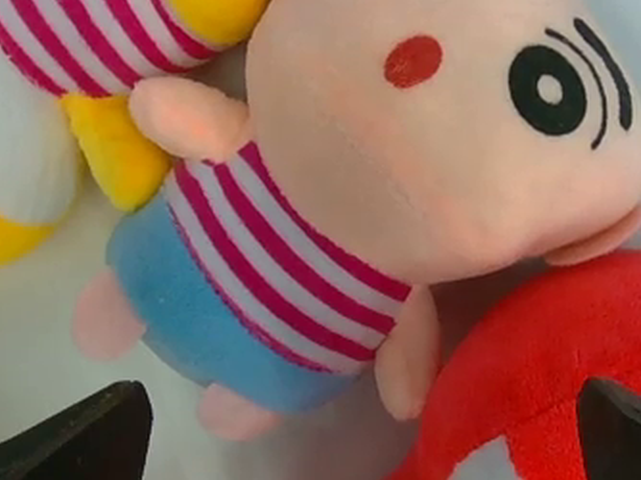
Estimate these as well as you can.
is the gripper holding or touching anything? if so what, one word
nothing

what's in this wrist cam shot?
Several plush toys lie on a pale surface, the main one a doll-like figure with a striped shirt, with the dark gripper tips showing at the bottom corners.

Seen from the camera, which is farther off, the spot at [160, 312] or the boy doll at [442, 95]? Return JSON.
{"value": "spot at [160, 312]"}

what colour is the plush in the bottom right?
mostly red

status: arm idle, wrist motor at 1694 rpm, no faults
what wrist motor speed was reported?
1694 rpm

